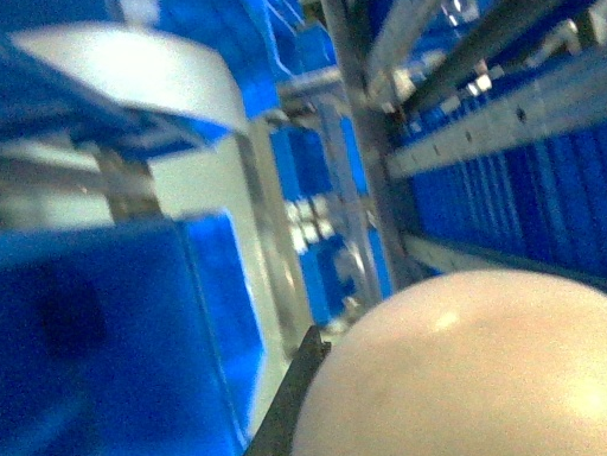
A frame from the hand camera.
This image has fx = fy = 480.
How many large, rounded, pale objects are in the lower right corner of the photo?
There is one large, rounded, pale object in the lower right corner.
Depth of pixel (448, 413) from the viewer? Measure in inches.
2.9 in
Estimate, in the real 3D scene, the distance from pixel (446, 435) to the spot located at (477, 399). Measure in inches.
0.3 in
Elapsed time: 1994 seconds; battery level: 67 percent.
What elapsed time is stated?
The stated elapsed time is 1994 seconds.
Which is nearer in depth, pixel (440, 406) or pixel (219, 390)?
Pixel (440, 406)
What is the distance between the camera and the spot located at (477, 399)? Measure in inches.
2.9 in
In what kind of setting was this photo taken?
A storage area with metal shelving
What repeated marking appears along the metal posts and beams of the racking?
Rows of small holes or slots
